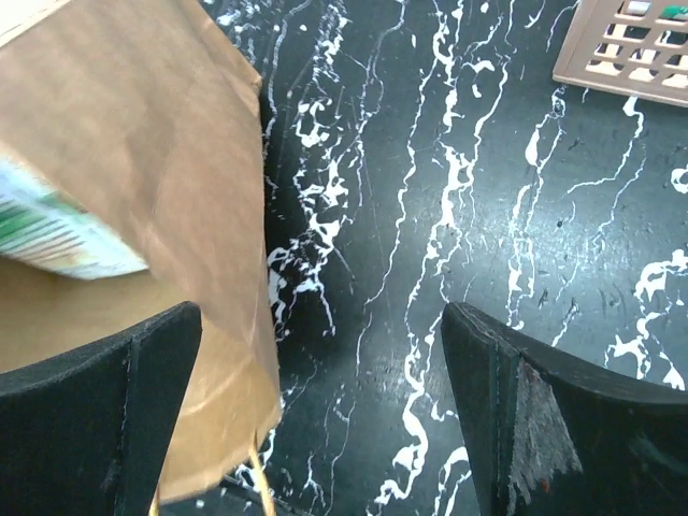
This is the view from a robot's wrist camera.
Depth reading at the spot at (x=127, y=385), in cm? 9.5cm
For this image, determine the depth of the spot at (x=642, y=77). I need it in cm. 28.1cm
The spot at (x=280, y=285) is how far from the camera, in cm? 37.4cm
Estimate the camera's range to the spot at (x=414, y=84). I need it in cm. 34.7cm
